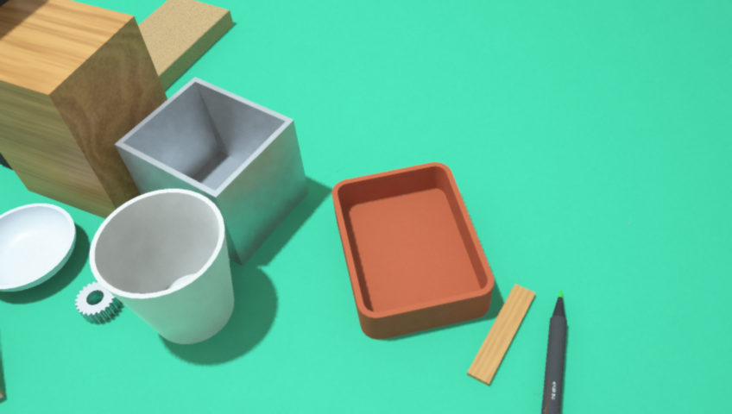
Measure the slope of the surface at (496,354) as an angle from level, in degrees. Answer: roughly 1 degree
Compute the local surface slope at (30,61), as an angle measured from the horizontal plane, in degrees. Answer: roughly 0 degrees
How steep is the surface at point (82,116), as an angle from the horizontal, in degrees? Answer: roughly 90 degrees
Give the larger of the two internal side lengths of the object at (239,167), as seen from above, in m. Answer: roughly 0.09 meters
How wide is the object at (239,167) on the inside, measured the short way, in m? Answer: roughly 0.08 meters
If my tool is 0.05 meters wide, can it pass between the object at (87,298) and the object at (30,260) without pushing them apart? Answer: no
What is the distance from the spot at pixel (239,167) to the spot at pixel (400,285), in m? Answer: roughly 0.15 meters
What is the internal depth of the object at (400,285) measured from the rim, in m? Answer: roughly 0.03 meters
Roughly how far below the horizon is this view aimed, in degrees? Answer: roughly 51 degrees
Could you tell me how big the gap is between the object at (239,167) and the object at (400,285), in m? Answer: roughly 0.03 meters
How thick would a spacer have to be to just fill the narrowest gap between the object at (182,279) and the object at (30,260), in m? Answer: roughly 0.07 meters
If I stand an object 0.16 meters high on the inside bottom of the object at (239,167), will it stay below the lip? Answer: no
